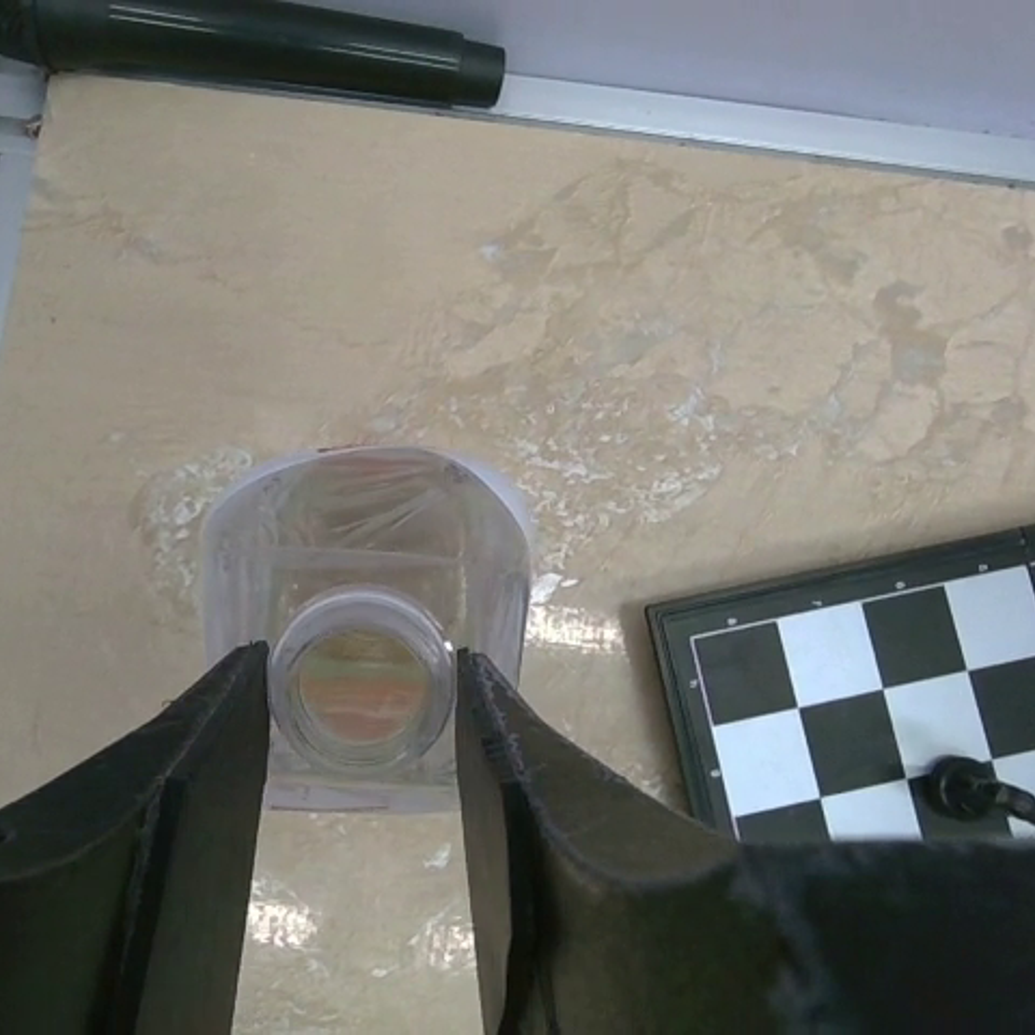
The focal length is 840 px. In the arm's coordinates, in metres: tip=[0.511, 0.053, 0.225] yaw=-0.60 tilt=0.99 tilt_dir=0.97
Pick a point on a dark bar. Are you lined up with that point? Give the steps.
Dark bar: at (233, 44)
Spot straight below the gripper: (360, 662)
Offset right in the picture ≈ -0.066 m
Offset up in the picture ≈ 0.265 m
Picture right, in the arm's axes = (cos(yaw), sin(yaw)) = (cos(-0.60), sin(-0.60)) = (0.825, -0.565)
Picture up, in the arm's axes = (-sin(yaw), cos(yaw)) = (0.565, 0.825)
Move = offset right × picture right + offset up × picture up = -0.066 × (0.825, -0.565) + 0.265 × (0.565, 0.825) = (0.095, 0.256) m
New position = tip + move = (0.511, 0.053) + (0.095, 0.256) = (0.606, 0.309) m
Length of the move = √(0.095² + 0.256²) = 0.273 m
Lined up (within 0.02 m)? 0.273 ≥ 0.02, so no
